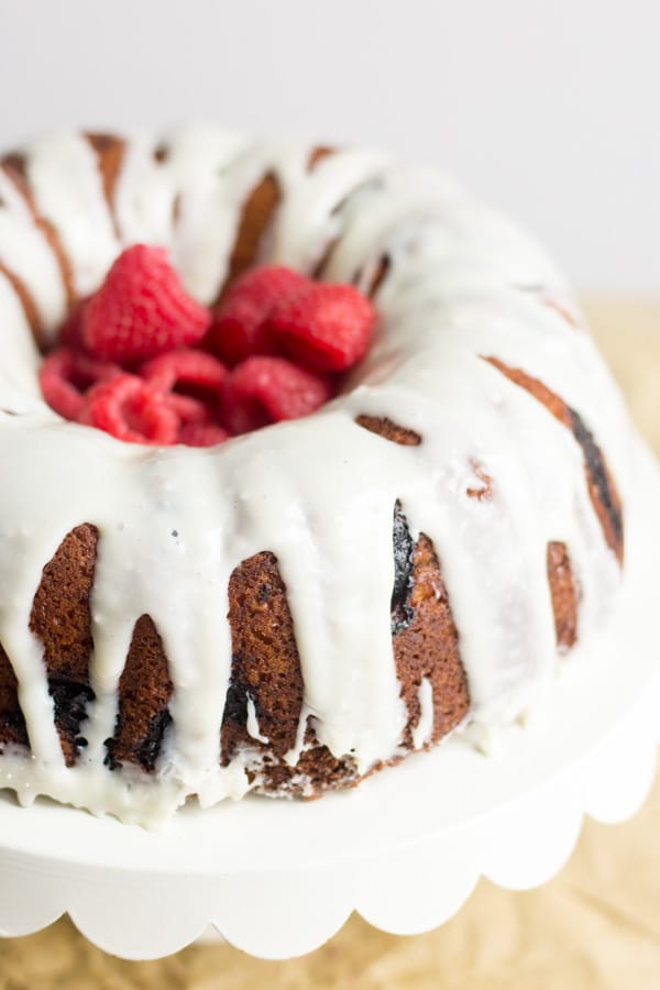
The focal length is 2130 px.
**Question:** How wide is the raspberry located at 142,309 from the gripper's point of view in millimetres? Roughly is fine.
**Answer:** about 24 millimeters

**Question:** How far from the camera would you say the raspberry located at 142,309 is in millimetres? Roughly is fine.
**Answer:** about 508 millimeters

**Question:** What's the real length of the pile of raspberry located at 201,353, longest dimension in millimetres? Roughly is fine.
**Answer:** about 80 millimeters

